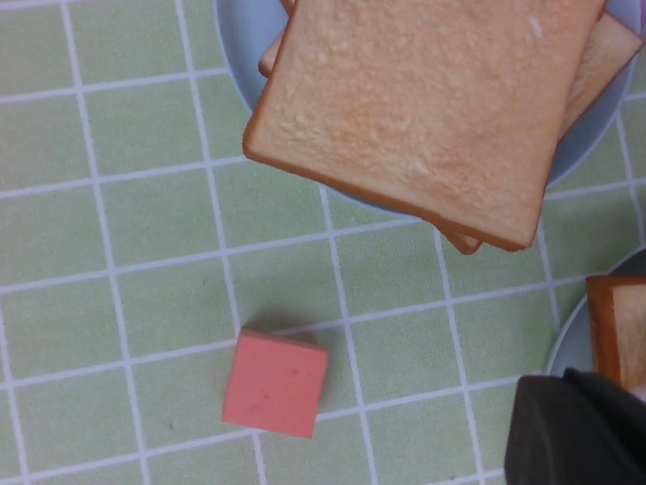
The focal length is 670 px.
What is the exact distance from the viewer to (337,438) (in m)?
0.30

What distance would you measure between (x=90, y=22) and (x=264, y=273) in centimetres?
13.2

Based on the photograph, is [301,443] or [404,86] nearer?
[404,86]

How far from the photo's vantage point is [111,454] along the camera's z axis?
0.28m

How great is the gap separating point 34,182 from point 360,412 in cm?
17.2

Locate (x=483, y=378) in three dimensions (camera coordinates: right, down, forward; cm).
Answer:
(7.2, 6.2, 30.7)

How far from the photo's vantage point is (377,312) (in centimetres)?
30.2

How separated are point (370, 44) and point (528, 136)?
0.07m

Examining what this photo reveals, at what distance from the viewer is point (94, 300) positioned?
28.5cm

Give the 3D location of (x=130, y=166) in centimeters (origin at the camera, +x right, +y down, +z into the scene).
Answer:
(-8.3, -3.3, 29.1)

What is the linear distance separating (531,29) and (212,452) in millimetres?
215

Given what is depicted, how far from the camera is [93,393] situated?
11.11 inches

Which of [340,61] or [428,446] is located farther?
[428,446]

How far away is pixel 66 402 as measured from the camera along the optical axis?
281mm

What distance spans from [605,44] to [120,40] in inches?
8.05

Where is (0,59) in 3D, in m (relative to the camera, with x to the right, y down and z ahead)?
(-0.137, -0.078, 0.286)

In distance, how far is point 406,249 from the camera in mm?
306

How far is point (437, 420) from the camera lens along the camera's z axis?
0.993ft

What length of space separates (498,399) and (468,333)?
3.3 cm

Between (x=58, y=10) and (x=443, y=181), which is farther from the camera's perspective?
(x=58, y=10)

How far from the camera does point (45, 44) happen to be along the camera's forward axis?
0.29m
